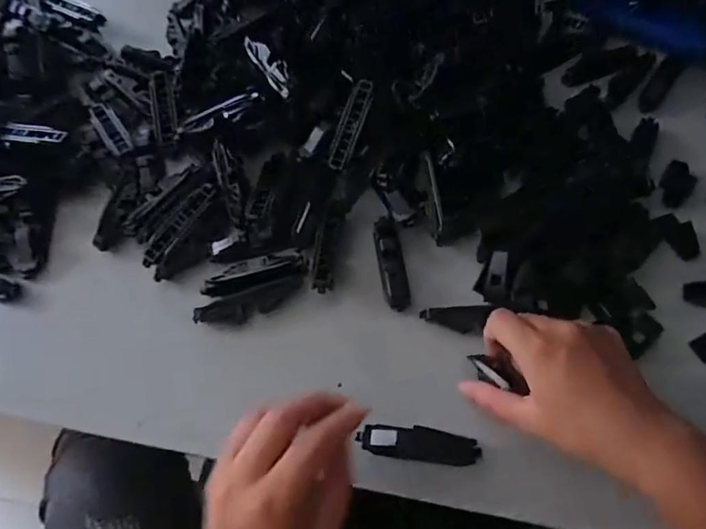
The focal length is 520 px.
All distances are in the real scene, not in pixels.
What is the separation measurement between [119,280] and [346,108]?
8.86 inches

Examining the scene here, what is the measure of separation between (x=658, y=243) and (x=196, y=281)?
1.199 ft

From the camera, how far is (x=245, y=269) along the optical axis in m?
0.40

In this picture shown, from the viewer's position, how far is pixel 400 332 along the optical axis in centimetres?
38.5

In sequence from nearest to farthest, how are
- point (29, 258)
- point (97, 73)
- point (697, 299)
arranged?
point (697, 299) → point (29, 258) → point (97, 73)

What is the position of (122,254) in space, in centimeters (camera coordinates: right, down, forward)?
(-18.3, -0.8, 42.8)

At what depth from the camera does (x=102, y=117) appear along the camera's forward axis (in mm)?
475

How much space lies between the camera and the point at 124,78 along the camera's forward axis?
0.50 m

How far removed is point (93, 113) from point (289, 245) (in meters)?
0.23

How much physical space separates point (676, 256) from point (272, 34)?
0.40 m

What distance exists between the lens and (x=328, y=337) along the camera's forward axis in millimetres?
387

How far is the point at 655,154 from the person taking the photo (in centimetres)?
43.5

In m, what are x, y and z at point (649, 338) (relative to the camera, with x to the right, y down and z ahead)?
(0.219, 0.055, 0.366)

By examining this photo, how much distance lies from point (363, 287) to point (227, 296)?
103 millimetres

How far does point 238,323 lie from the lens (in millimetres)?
392

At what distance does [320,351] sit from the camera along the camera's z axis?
0.38 meters

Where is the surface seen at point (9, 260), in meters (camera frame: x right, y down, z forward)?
(-0.267, -0.003, 0.426)

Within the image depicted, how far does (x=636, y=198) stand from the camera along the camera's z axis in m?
0.41

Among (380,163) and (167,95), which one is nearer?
(380,163)

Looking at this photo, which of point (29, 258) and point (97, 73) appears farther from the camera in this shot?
point (97, 73)

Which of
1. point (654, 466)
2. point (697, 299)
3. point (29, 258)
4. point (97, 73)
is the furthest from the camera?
point (97, 73)

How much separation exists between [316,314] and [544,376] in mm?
172

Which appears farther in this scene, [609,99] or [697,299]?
[609,99]
